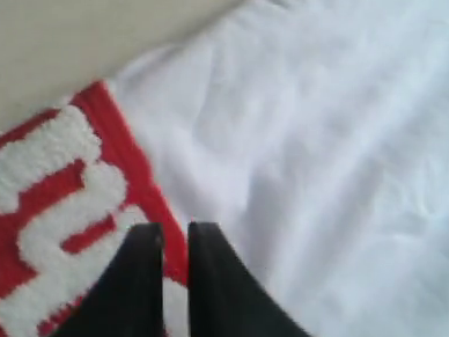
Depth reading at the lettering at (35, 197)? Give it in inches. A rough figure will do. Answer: About 9 inches
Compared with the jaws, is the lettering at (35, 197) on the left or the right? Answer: Left
